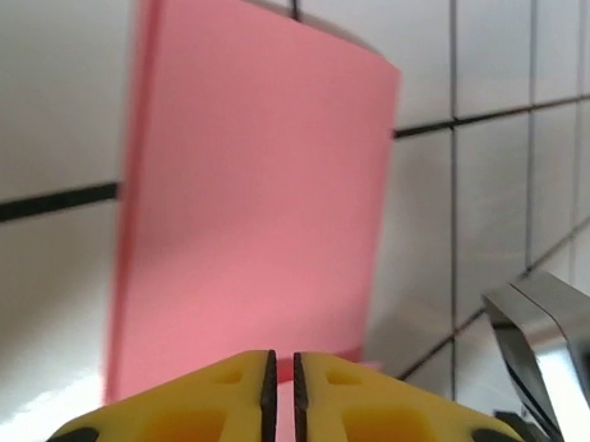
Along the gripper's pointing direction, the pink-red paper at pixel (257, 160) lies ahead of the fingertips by 0.059 m.
